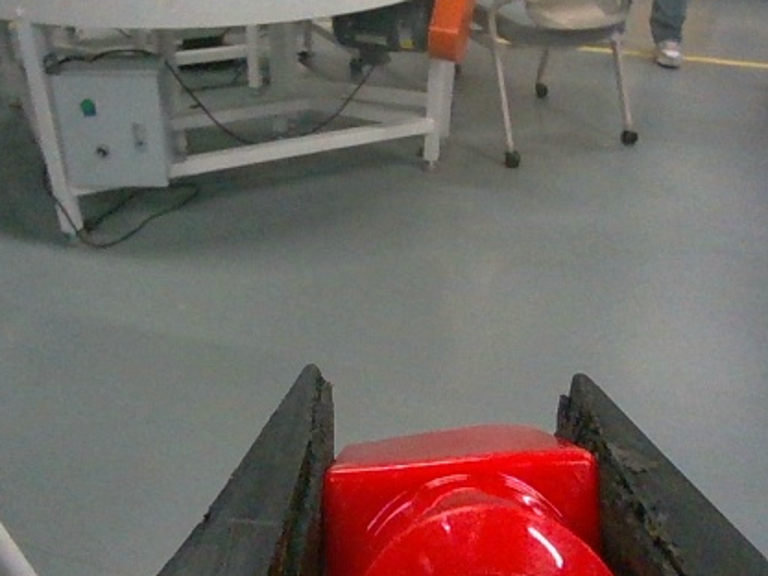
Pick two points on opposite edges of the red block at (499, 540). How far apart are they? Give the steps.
True size ≈ 3.0 cm
Edge pixels: (325, 540), (599, 540)
Size in pixels = 599 - 325 = 274 px
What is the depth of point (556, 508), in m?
0.079
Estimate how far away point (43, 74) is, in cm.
174.6
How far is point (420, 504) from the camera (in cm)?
7.3
